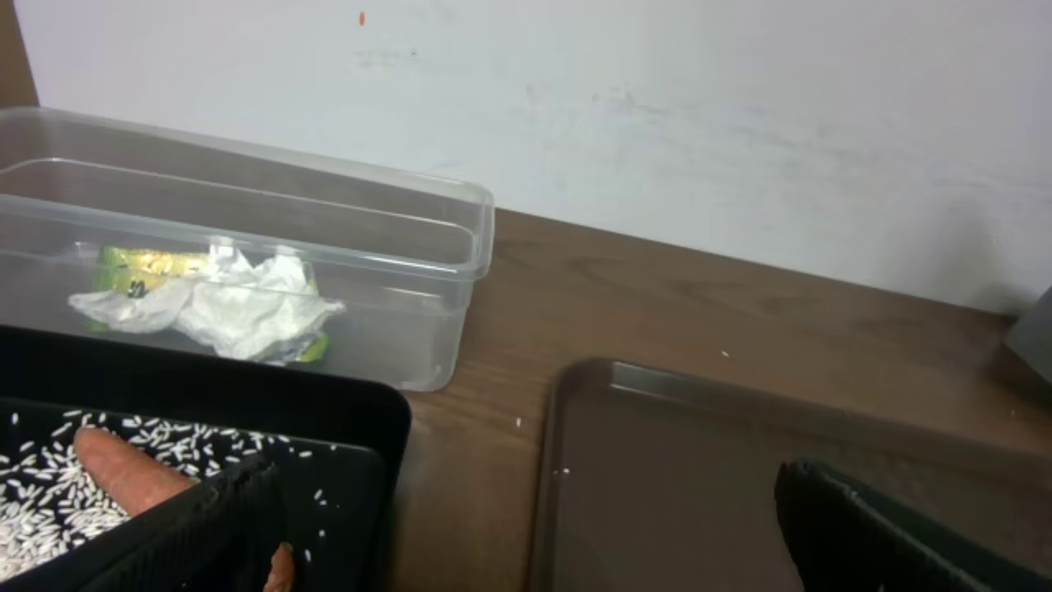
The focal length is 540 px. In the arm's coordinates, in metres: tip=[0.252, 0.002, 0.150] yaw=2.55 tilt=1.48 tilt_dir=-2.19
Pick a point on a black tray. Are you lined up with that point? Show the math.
Black tray: at (68, 372)
Spot straight below the gripper: below the image
Offset right in the image: about -0.210 m
Offset up in the image: about 0.147 m
Image right, in the arm's axes = (cos(yaw), sin(yaw)) = (cos(2.55), sin(2.55)) = (-0.830, 0.558)
Image up, in the arm's axes = (-sin(yaw), cos(yaw)) = (-0.558, -0.830)
Move = offset right * image right + offset up * image up = -0.210 * (-0.830, 0.558) + 0.147 * (-0.558, -0.830) = (0.092, -0.239) m
Goal = tip + move = (0.252, 0.002) + (0.092, -0.239) = (0.344, -0.237) m
Distance to move = sqrt(0.092^2 + (-0.239)^2) = 0.256 m
Lined up (within 0.02 m)? 0.256 >= 0.02, so no
